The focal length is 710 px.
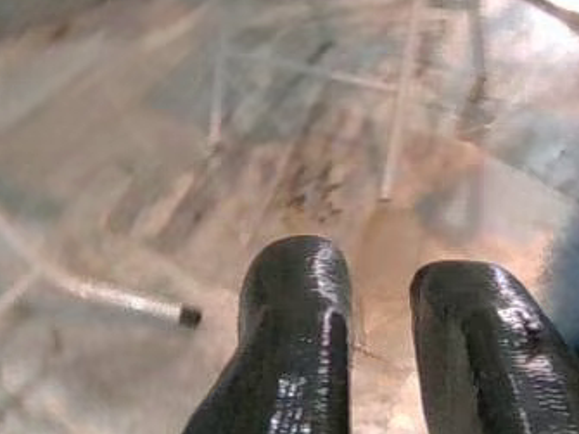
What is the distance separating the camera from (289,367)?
0.068 metres

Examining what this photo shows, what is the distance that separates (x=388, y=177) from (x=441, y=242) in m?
0.159

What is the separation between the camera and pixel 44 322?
46.56 inches

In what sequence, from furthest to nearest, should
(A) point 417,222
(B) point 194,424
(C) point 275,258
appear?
(A) point 417,222 > (C) point 275,258 > (B) point 194,424

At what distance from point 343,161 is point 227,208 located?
0.232 metres

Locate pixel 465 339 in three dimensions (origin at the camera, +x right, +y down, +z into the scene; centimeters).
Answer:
(1.9, 1.3, 7.3)

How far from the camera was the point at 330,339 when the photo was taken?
7.6cm

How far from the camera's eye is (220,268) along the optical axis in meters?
1.189

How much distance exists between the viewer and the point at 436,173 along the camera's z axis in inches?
49.36

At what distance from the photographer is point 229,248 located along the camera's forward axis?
1219 mm

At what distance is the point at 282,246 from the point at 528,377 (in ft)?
0.142

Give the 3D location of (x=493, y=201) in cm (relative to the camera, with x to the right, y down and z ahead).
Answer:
(34.8, -2.6, 118.3)

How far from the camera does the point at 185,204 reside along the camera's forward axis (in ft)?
4.342

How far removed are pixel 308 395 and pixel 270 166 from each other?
129.5 cm

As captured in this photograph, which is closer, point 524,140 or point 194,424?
point 194,424

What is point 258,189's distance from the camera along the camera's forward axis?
4.317 feet

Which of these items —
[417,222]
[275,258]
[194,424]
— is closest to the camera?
[194,424]

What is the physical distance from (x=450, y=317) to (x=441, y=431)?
13 millimetres

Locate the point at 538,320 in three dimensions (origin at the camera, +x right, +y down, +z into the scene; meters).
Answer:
(0.028, 0.012, 0.077)

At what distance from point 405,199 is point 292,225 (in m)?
0.200

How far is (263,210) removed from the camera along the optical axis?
1.271 meters

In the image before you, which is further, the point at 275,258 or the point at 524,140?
the point at 524,140
